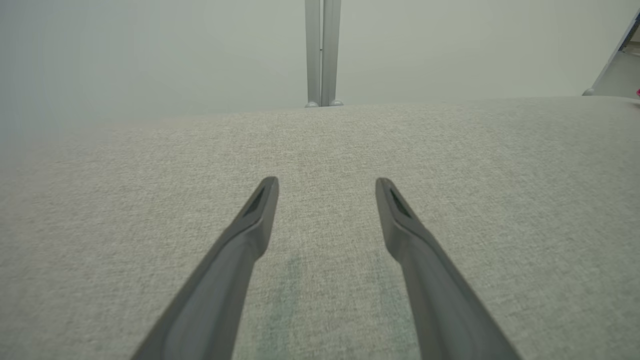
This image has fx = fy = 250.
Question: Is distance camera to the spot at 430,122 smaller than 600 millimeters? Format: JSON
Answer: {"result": true}

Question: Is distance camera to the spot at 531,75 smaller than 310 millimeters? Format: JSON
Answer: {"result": false}

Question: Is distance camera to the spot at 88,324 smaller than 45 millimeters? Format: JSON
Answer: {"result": false}

